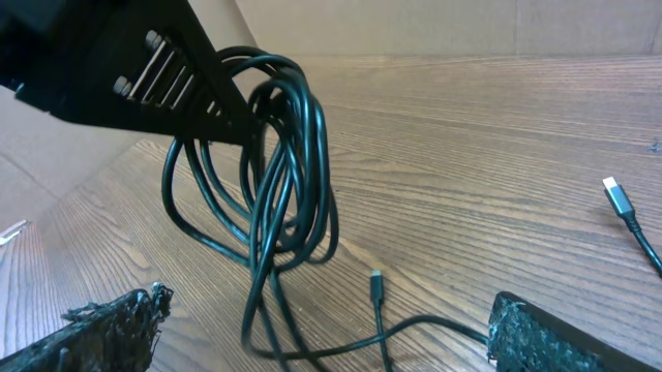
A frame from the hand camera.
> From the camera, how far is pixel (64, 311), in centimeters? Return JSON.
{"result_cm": 46.1}
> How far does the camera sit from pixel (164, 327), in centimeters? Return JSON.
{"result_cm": 37.1}
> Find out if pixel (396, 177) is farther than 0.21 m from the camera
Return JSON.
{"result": true}
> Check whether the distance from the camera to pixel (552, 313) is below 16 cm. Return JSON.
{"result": false}
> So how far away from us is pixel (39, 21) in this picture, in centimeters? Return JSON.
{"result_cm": 9.5}
